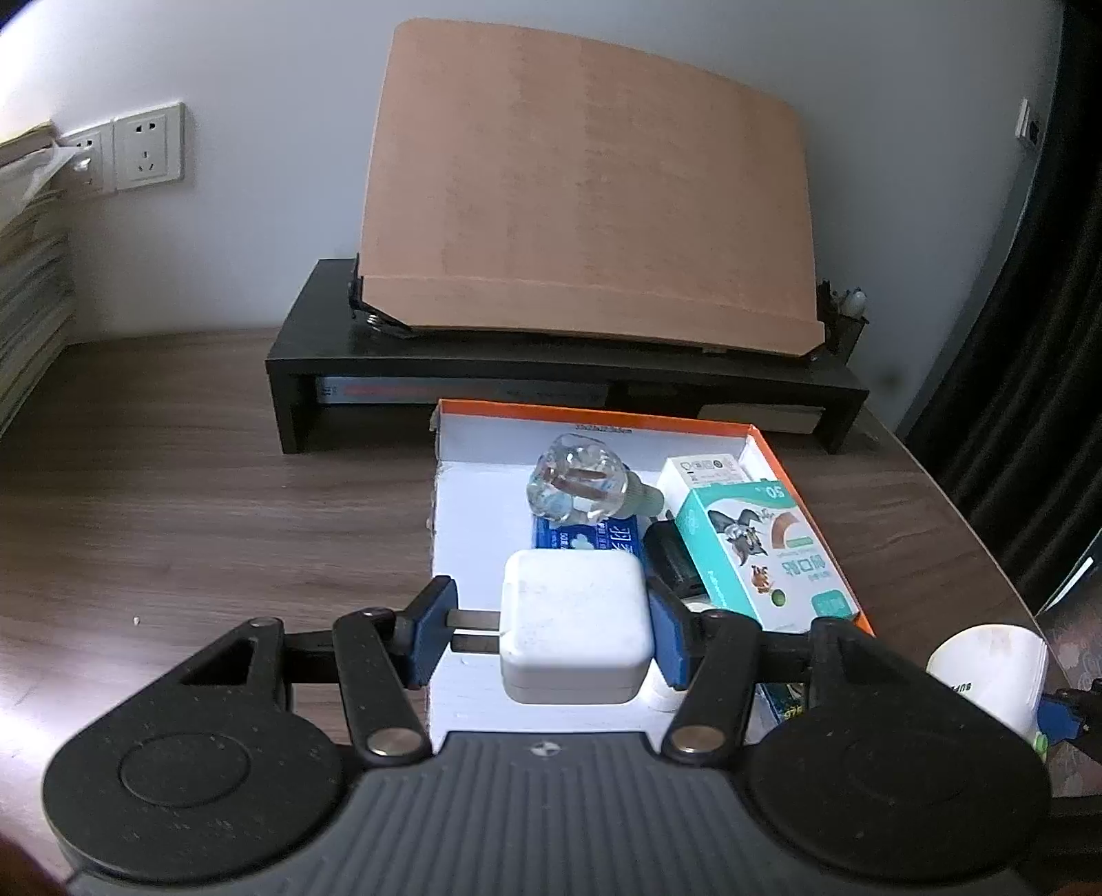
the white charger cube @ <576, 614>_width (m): 0.039
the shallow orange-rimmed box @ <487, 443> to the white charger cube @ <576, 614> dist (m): 0.224
